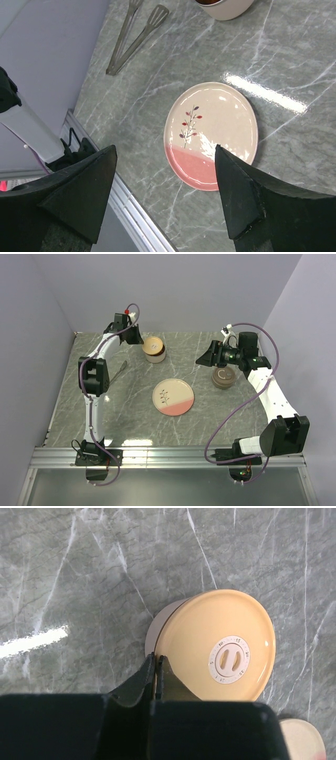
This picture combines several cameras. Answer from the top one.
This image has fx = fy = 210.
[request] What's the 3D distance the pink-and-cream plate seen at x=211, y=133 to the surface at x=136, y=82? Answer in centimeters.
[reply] roughly 28.2cm
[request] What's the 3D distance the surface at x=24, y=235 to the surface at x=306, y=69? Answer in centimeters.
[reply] roughly 37.1cm
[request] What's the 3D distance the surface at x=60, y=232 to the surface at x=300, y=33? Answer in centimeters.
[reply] roughly 39.1cm
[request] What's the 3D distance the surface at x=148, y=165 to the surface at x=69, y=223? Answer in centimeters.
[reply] roughly 44.0cm
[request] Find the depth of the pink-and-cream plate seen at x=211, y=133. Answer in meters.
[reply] roughly 0.399m
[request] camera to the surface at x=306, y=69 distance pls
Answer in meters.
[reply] roughly 0.310m
